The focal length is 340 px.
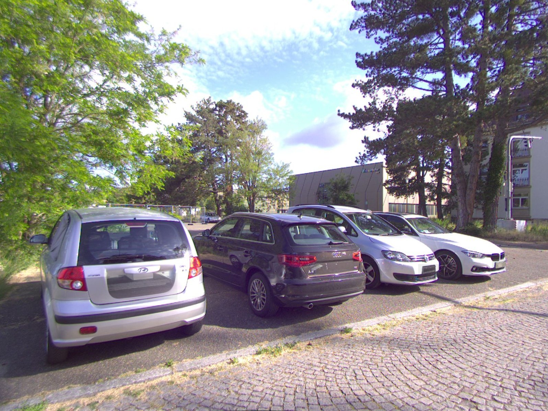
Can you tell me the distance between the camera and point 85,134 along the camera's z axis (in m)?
9.58

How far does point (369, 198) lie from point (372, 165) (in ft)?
18.5

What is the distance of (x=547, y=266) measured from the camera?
9934mm

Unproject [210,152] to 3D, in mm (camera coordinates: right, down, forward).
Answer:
(-9513, -7508, 49628)

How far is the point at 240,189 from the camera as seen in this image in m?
45.7

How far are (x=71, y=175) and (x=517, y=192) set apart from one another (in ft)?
175

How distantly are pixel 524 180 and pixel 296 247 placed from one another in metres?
48.8

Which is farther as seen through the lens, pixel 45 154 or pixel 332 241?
pixel 45 154

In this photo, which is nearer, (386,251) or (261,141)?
(386,251)

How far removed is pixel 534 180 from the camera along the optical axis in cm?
4149

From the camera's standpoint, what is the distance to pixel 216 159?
49405 mm

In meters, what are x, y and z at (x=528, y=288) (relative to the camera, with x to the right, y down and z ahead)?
(5.36, 1.68, 7.32)

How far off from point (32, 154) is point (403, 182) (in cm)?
4719

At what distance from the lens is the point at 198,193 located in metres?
51.4

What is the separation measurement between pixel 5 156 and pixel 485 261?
365 inches

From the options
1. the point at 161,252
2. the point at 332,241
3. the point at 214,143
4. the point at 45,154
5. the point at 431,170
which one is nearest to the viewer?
the point at 161,252

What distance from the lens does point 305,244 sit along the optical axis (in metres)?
4.74

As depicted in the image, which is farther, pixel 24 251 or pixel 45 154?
pixel 24 251

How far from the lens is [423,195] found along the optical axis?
4181cm

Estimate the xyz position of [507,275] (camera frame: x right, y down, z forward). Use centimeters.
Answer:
(568, 164, 845)

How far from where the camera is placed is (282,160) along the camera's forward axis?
4677 centimetres

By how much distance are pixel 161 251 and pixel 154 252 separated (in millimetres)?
90

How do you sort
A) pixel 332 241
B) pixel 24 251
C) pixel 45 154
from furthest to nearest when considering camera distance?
pixel 24 251 > pixel 45 154 > pixel 332 241
